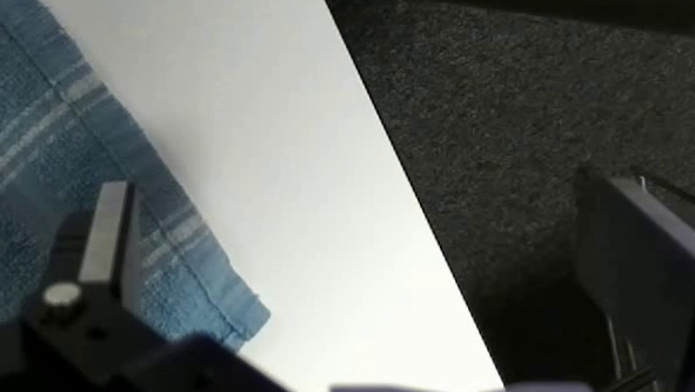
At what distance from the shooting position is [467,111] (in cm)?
124.4

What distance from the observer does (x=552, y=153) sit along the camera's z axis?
53.00 inches

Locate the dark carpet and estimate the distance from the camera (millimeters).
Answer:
[510,86], 1272 millimeters

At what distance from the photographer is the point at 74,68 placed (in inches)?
9.19

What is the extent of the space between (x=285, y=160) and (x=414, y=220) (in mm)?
62

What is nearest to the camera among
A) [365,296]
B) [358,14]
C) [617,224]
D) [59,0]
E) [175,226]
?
[617,224]

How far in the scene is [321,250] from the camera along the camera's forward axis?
30.4 cm

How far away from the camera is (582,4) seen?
0.52 m

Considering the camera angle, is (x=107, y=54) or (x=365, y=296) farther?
(x=365, y=296)

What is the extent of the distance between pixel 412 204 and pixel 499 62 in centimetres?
97.3

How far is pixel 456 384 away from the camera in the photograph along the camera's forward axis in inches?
14.02

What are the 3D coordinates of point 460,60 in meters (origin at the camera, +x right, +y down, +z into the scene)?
(0.161, -0.199, 1.212)

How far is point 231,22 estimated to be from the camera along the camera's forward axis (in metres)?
0.26

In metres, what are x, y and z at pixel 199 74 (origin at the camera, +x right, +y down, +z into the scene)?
(-0.049, -0.040, 0.260)

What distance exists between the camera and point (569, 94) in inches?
52.45

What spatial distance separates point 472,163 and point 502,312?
0.849ft

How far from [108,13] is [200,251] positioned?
0.08 metres

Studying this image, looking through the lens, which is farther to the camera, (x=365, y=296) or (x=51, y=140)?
(x=365, y=296)
